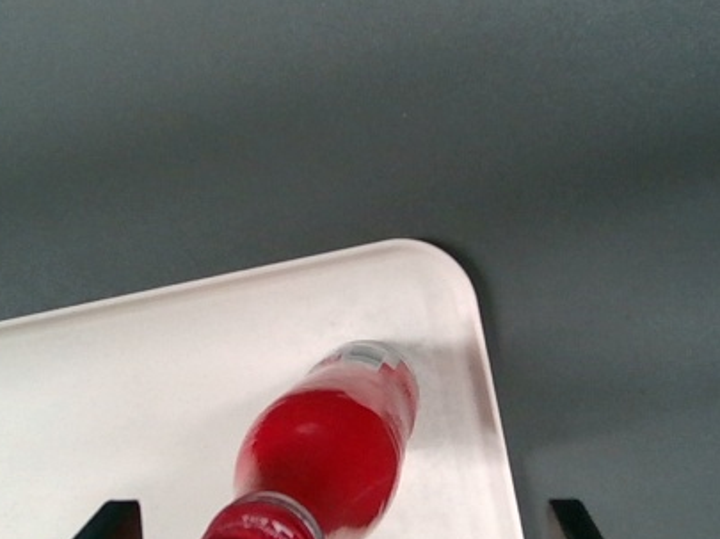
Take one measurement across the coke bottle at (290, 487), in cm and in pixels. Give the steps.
True span ≈ 4.3 cm
Opposite edges: (237, 463), (373, 525)
Span in the image = √((373 - 237)² + (525 - 463)²) = 149 px
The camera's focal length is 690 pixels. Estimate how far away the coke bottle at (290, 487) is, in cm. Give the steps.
Depth = focal length · true span / span in the image = 690 · 4.3 / 149 = 19.9 cm
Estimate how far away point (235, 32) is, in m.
0.318
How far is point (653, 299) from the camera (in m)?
0.308
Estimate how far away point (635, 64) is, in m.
0.304
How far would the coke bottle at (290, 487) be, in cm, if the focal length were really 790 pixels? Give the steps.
Depth = focal length · true span / span in the image = 790 · 4.3 / 149 = 22.8 cm
